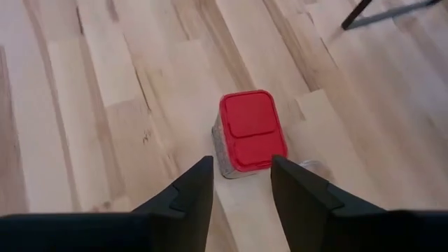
1. Is the red tin at (250, 131) on the left or right of the gripper as seen in the photo?
right
2. Compute the depth of the red tin at (250, 131) in camera coordinates.
18.3 cm
